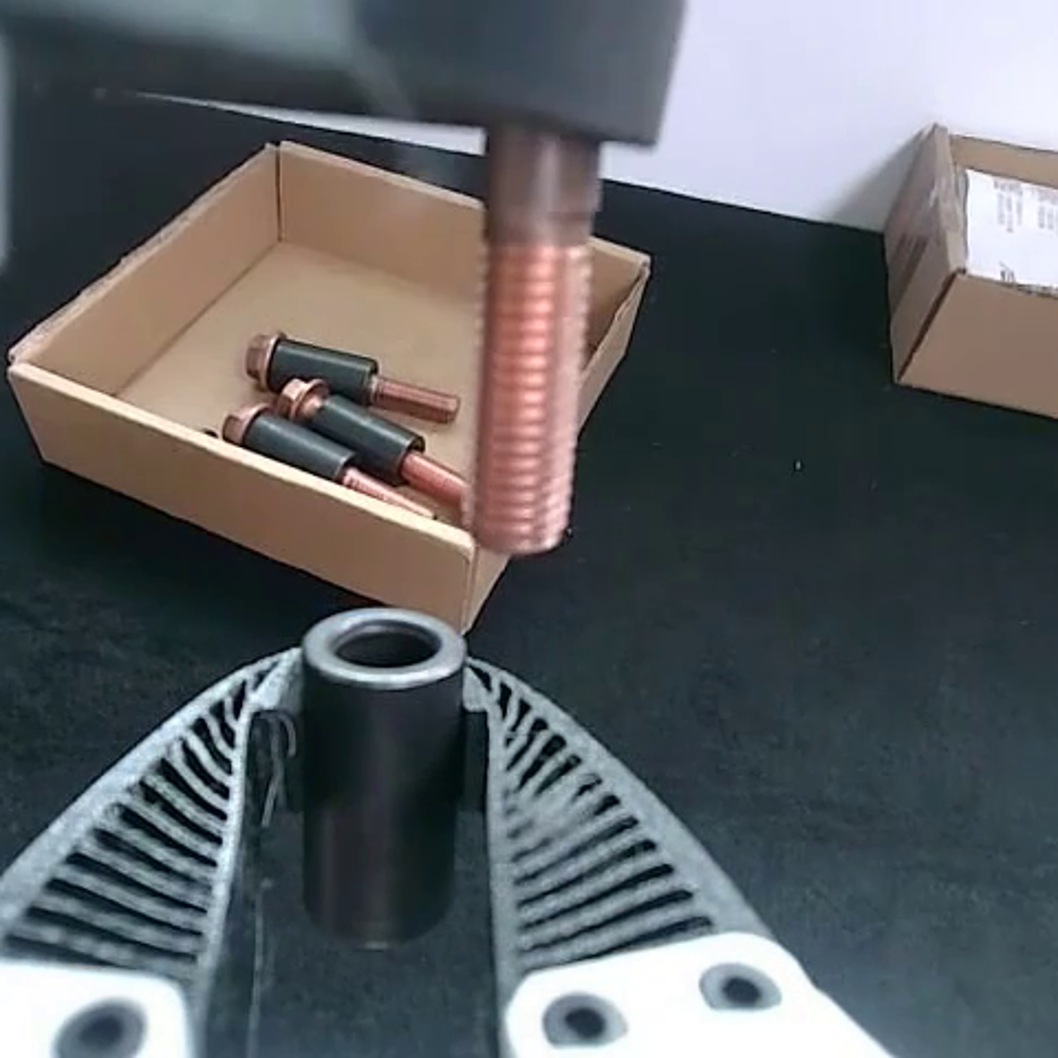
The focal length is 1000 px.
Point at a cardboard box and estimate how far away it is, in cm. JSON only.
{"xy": [243, 497], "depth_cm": 29.1}
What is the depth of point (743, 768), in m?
0.275
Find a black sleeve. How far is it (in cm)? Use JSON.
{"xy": [382, 774], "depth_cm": 11.6}
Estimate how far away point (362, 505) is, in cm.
27.2
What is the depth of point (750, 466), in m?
0.355
